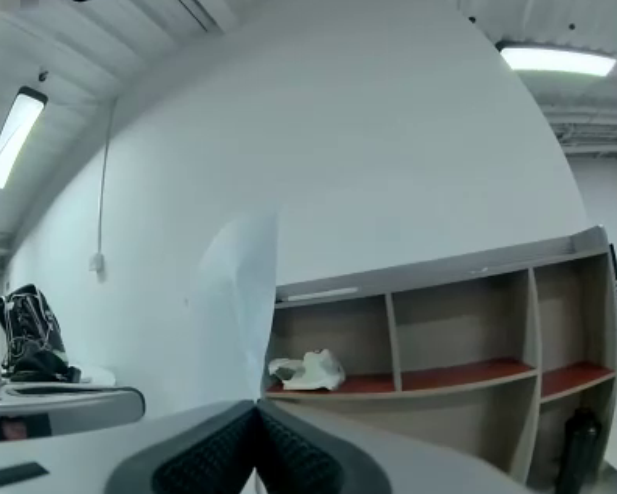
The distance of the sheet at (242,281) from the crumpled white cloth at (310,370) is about 443 mm.
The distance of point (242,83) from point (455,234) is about 985 mm.
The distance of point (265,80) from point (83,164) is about 1552 mm.
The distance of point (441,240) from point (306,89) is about 684 mm.
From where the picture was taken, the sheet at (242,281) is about 131 mm away.
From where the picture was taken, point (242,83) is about 918 mm away.
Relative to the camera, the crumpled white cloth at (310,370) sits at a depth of 489 mm.
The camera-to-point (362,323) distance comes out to 608 mm.
